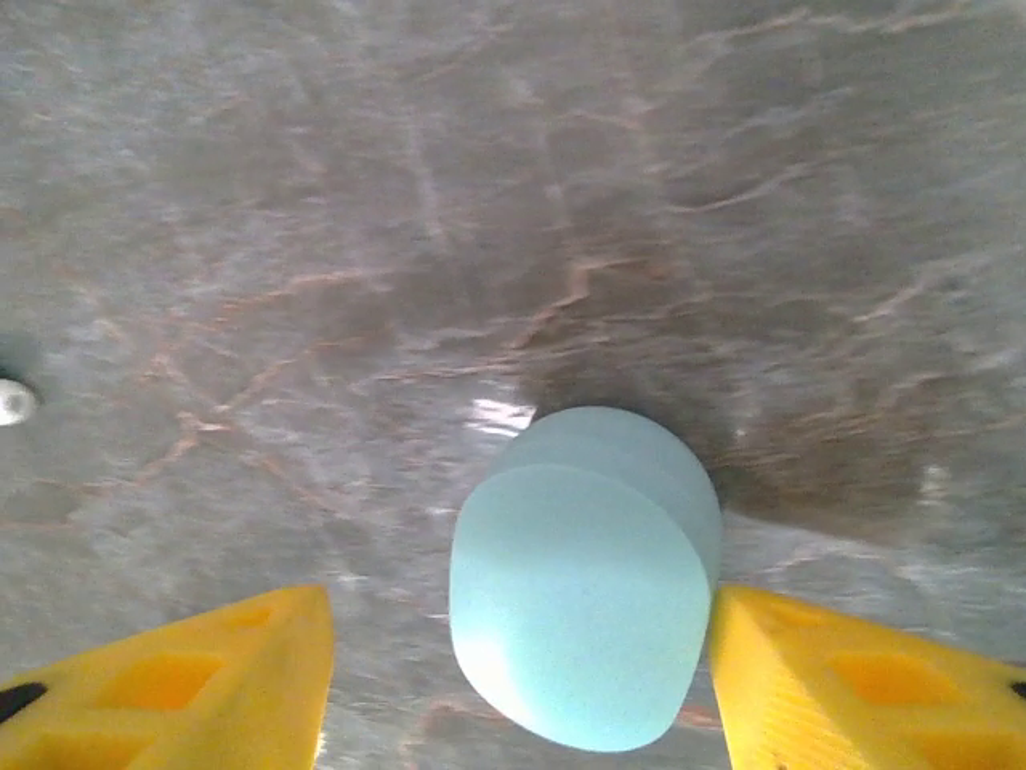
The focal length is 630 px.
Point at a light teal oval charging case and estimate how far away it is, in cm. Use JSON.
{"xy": [589, 536], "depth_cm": 8.5}
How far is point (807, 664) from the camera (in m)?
0.067
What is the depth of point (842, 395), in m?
0.090
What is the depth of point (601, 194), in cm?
9.1
